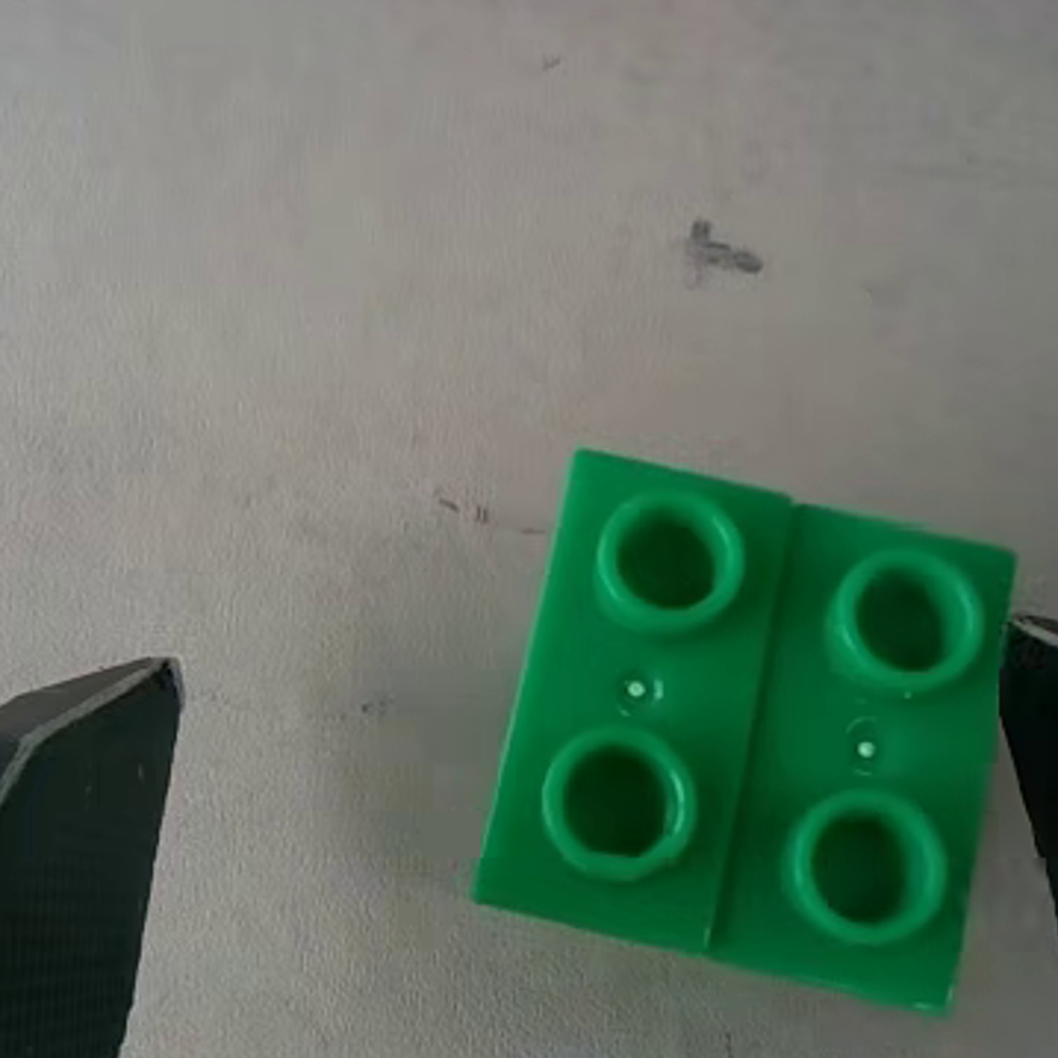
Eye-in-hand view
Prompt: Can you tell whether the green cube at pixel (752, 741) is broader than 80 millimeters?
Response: No

